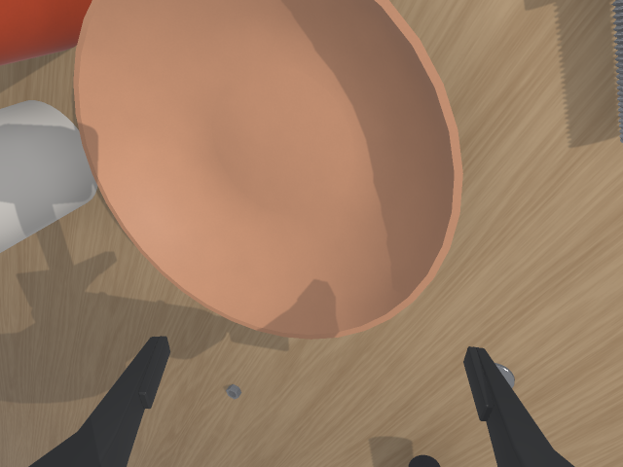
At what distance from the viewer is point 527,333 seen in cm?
23.5

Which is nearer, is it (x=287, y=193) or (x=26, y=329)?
(x=287, y=193)

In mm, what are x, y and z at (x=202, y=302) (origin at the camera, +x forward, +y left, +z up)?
(260, 60, -38)

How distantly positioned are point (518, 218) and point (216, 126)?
151 millimetres

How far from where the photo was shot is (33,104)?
0.933ft

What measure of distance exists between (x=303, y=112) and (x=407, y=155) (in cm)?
5.4

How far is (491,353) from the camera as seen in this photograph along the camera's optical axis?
0.250 meters

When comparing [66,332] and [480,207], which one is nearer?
[480,207]

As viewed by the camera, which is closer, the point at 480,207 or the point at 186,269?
the point at 480,207

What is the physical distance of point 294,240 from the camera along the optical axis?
256mm

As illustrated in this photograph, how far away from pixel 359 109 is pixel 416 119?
32 millimetres

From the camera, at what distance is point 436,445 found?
0.992 feet

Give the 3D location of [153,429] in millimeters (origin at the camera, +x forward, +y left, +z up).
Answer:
(450, 151, -187)

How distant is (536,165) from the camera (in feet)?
0.635

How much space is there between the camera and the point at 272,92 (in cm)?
22.0

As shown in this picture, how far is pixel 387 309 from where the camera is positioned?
21.2cm

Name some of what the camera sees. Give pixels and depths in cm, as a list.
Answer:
- nut (234, 391): 35.4 cm
- bowl (273, 154): 23.7 cm

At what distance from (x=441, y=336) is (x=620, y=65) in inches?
6.05
